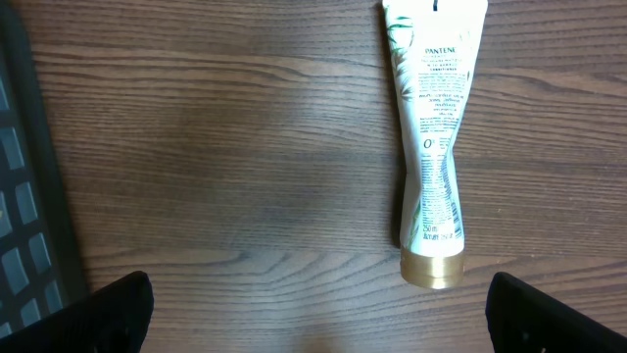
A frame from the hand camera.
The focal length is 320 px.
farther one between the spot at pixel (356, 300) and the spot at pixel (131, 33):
The spot at pixel (356, 300)
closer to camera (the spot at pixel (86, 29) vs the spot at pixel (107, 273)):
The spot at pixel (86, 29)
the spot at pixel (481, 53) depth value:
24.7 cm
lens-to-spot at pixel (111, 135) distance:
25.1 cm
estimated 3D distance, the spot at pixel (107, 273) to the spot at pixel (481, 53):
36.4 cm
